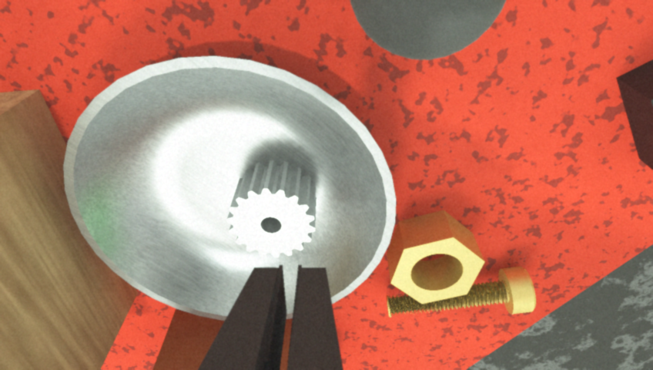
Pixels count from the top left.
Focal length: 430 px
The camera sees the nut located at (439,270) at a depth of 7.1 in.
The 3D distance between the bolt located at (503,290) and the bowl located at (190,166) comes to 5.4 in.
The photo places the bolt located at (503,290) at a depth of 7.1 in.
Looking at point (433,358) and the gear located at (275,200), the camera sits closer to the gear located at (275,200).
